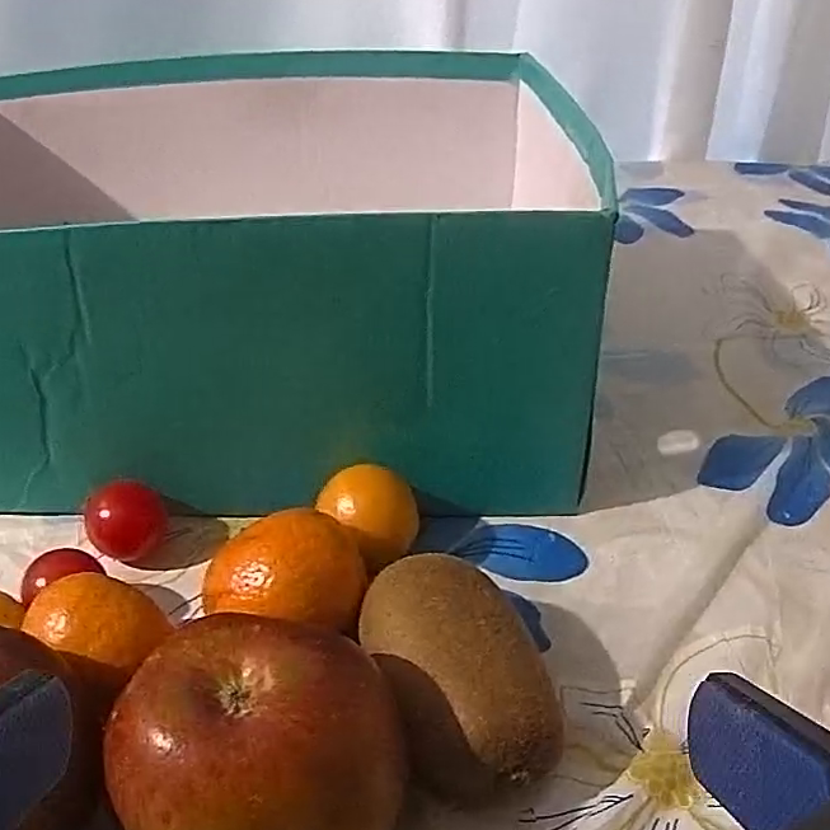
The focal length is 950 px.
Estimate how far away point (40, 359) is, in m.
0.274
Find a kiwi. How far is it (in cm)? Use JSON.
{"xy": [479, 706], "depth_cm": 21.3}
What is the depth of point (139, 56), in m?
0.509
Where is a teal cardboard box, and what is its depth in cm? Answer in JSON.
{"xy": [219, 281], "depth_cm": 25.9}
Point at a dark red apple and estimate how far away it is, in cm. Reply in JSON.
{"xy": [253, 746], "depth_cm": 18.0}
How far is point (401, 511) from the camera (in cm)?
28.1
